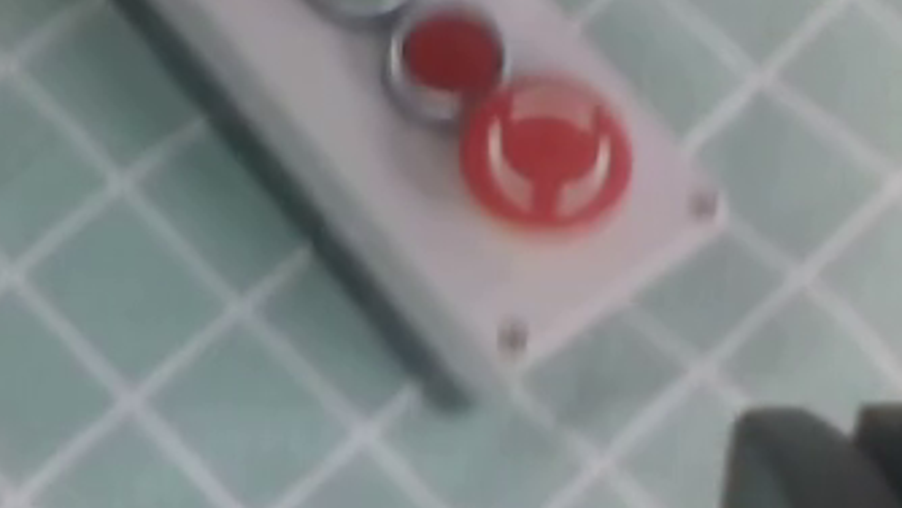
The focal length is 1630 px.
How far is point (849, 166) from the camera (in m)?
0.45
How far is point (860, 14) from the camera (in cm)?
46.3
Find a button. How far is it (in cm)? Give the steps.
Location: (546, 158)
Endpoints: (460, 152), (630, 152)
Apparent span = 630 − 460 = 170 px
Physical span ≈ 3.8 cm
Depth = focal length × physical span ÷ apparent span = 1630 × 3.8 ÷ 170 = 36.4 cm
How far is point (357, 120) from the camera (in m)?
0.38
